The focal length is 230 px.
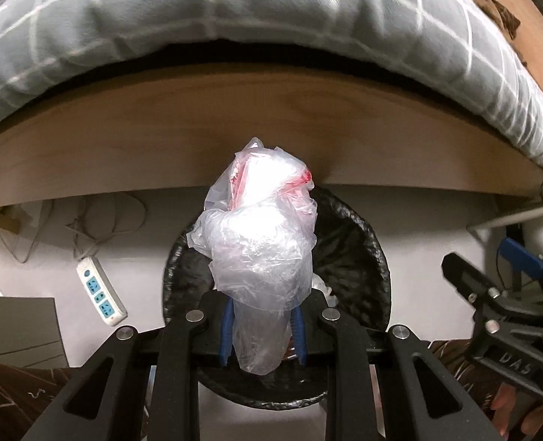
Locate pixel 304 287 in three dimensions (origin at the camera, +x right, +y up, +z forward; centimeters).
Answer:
(1.3, -2.7, 8.9)

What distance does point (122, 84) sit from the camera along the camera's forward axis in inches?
3.89

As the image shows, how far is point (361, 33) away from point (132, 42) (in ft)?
0.333

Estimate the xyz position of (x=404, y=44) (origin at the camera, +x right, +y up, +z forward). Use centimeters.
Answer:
(6.7, 8.7, 7.4)

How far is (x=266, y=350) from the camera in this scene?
0.320 feet

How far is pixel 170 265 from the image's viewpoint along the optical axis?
0.232m

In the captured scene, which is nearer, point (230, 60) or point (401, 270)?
point (230, 60)

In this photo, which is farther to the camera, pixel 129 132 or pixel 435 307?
pixel 435 307

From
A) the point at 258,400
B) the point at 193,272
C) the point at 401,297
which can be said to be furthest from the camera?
the point at 401,297

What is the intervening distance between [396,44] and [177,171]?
223mm

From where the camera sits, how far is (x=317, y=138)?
0.190 m

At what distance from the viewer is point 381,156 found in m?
0.224

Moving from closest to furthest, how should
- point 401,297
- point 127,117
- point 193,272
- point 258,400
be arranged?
point 127,117 < point 258,400 < point 193,272 < point 401,297

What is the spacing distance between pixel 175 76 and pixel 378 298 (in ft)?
1.036

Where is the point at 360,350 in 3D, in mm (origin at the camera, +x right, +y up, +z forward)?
(27, -39, 58)

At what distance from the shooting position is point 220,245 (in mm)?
86

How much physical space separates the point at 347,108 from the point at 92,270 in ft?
1.879

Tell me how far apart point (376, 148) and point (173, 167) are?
206mm

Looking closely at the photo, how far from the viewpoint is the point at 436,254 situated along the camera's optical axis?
1.930ft

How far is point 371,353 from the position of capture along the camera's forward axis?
0.062 meters

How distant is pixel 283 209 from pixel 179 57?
9.5cm

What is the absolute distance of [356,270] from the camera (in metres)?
0.314

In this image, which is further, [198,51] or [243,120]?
[243,120]
